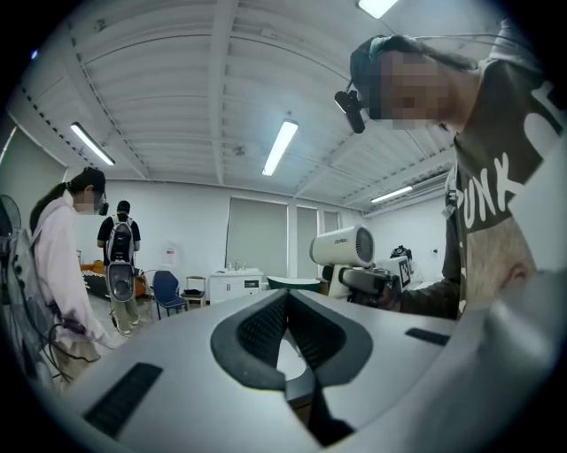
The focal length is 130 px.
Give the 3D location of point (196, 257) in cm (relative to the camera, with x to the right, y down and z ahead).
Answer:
(-201.3, 71.3, 268.0)

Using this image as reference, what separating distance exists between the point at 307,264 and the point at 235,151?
10.756ft

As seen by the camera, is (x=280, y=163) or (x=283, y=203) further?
(x=283, y=203)

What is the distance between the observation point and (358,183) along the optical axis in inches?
123.48

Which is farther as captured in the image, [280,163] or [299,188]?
[299,188]

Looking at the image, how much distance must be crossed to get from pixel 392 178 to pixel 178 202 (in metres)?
5.164

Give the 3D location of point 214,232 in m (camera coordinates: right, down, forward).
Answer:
(-1.657, 0.153, 2.957)

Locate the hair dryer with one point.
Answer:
(341, 249)

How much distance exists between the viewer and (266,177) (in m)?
3.057

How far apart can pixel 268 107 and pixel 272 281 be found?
2.997m

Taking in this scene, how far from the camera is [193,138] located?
5.356ft

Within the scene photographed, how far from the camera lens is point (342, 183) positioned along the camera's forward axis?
3182 mm

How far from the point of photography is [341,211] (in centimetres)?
438.7

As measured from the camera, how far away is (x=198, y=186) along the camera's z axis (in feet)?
9.675

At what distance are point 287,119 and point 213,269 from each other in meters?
3.169

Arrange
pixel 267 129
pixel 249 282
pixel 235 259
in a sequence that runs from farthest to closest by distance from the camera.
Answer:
1. pixel 235 259
2. pixel 249 282
3. pixel 267 129

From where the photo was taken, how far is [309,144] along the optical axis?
6.601 ft

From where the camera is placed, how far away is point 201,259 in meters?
2.718
